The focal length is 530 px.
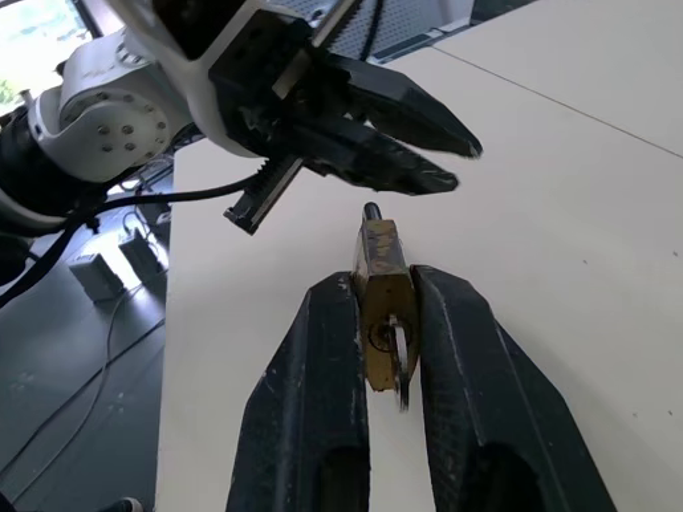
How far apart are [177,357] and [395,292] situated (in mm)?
308

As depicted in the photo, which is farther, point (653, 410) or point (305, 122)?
point (653, 410)

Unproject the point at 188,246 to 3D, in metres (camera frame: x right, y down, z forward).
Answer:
(-0.143, -0.009, 0.484)

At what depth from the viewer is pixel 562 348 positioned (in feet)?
0.880

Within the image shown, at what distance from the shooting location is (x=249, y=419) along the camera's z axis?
6.6 cm

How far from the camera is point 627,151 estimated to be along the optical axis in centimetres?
39.1

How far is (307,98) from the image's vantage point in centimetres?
19.6

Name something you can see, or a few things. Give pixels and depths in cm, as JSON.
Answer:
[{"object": "brass padlock", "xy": [382, 295], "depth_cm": 9.0}]

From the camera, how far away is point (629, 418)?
0.755ft

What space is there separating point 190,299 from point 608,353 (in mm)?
300

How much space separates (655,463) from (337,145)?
180 millimetres

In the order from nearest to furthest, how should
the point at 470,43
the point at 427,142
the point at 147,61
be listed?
the point at 427,142
the point at 147,61
the point at 470,43

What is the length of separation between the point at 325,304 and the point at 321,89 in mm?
138

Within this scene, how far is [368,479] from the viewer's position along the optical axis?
0.062 metres

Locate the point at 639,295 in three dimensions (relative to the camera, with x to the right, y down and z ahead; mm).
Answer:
(159, 21, 280)

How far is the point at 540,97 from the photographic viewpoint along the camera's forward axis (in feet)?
1.662

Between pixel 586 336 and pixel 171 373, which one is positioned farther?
pixel 171 373

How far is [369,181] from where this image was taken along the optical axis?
18.2cm
